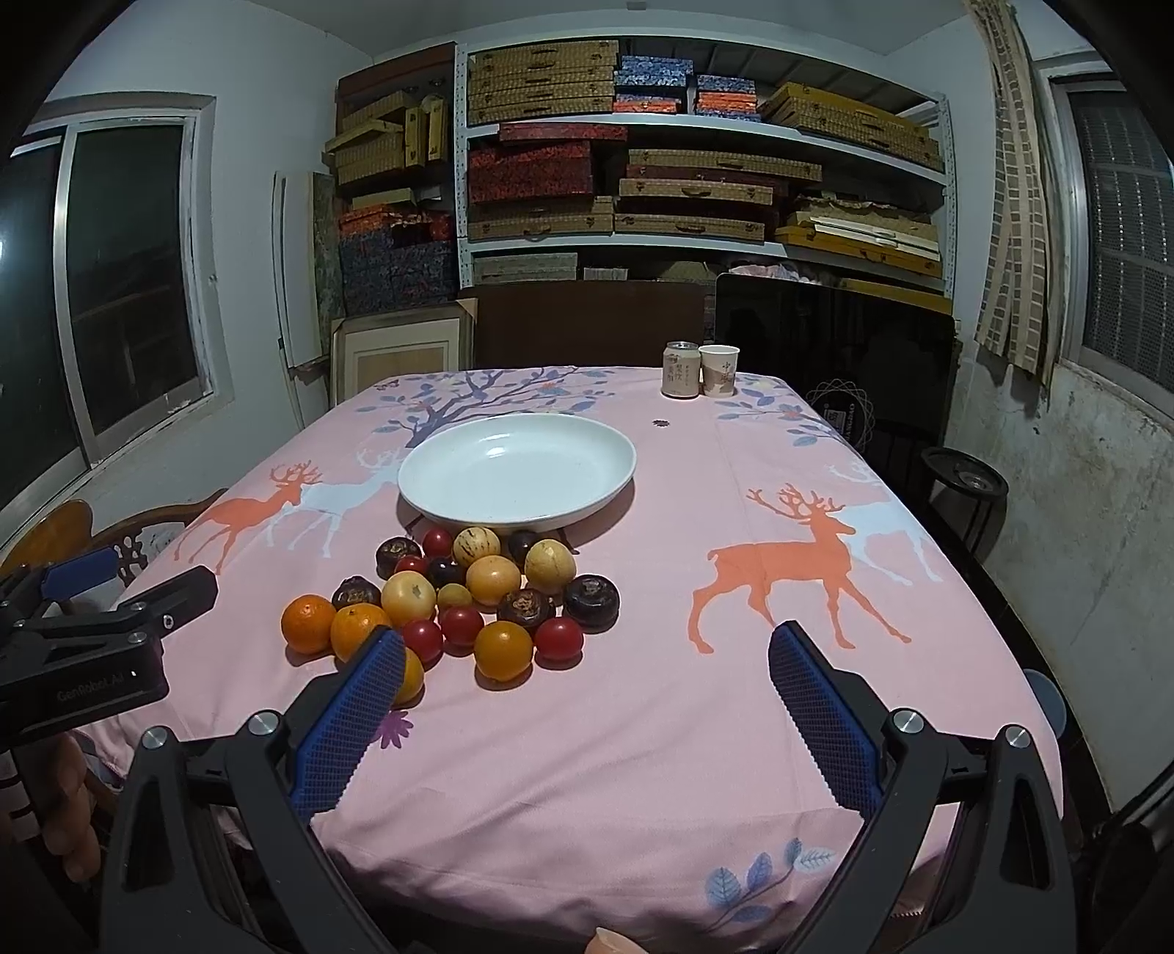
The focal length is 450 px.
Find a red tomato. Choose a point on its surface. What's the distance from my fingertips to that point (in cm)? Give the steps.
Where the fingertips would meet: at (594, 624), depth ≈ 12.9 cm
Red tomato: at (560, 637), depth ≈ 28.1 cm
Ahead = object depth - fingertip depth = 28.1 - 12.9 = 15.2 cm
Right of the fingertips ≈ -2.1 cm
Down from the fingertips ≈ 5.2 cm
Total distance = √(ahead² + right² + down²) = √(15.2² + (-2.1)² + 5.2²) = 16.2 cm
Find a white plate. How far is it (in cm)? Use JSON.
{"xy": [511, 472], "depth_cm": 51.1}
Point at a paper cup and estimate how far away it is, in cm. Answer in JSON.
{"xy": [719, 359], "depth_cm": 72.2}
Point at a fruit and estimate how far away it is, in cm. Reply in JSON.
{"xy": [503, 650], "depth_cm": 26.3}
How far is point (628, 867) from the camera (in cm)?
16.2
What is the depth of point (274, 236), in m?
1.166
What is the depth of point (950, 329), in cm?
122.6
